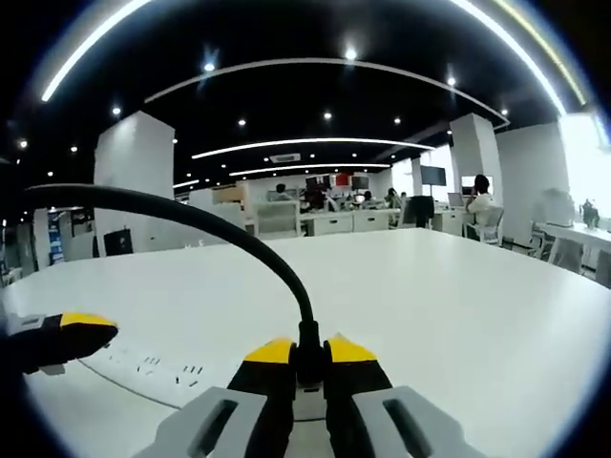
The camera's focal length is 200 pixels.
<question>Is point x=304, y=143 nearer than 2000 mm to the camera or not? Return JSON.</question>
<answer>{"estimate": false}</answer>
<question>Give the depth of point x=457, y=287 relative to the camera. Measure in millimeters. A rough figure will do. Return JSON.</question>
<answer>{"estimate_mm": 209}</answer>
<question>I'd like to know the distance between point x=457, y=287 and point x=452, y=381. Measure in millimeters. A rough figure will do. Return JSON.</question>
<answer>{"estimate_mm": 166}</answer>
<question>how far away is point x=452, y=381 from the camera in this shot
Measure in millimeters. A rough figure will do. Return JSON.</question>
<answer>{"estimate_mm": 83}</answer>
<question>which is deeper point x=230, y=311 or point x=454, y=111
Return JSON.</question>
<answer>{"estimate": "point x=454, y=111"}</answer>
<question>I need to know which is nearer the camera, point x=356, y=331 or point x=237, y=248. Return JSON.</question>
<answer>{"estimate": "point x=356, y=331"}</answer>
